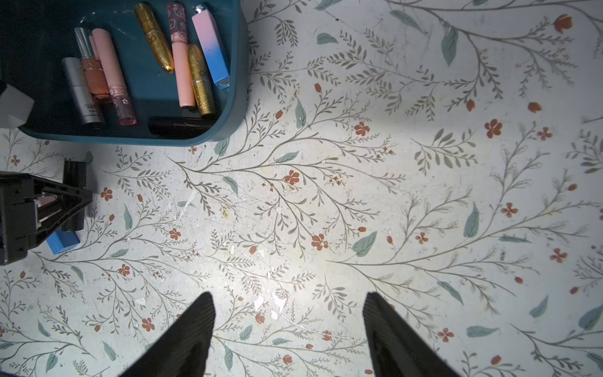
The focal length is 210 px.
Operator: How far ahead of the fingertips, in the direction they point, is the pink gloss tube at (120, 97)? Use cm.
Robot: 19.2 cm
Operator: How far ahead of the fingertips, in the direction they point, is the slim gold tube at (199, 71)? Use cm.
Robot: 18.9 cm
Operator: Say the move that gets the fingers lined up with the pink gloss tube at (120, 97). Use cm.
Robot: left by 19.8 cm / up by 6.3 cm
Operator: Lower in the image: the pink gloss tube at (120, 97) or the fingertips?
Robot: the fingertips
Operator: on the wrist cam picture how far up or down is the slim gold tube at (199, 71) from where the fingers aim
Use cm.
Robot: up by 8.8 cm
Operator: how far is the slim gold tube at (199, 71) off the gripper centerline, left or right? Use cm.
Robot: left by 10.1 cm
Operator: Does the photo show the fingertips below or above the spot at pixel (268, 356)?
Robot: above
